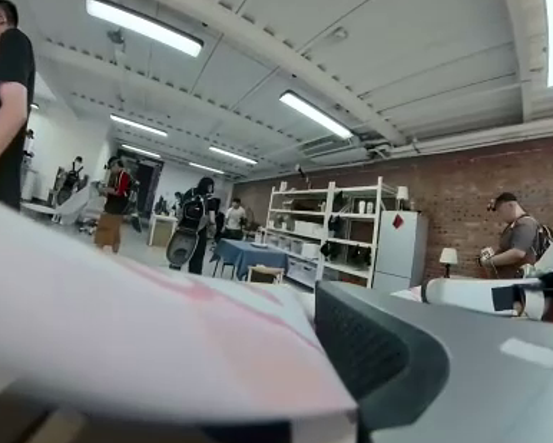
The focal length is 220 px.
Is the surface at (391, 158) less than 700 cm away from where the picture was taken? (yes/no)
Yes

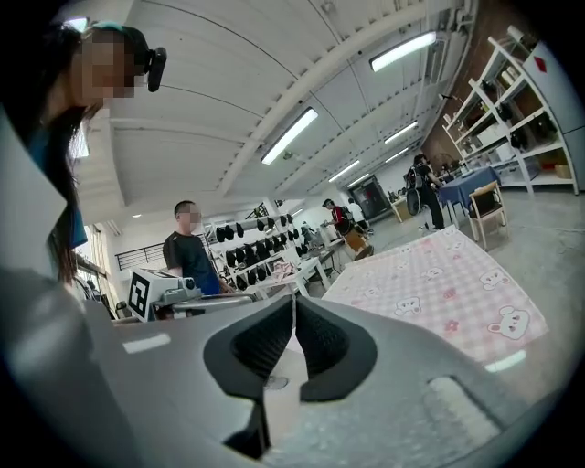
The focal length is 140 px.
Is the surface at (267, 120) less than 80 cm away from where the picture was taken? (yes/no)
No

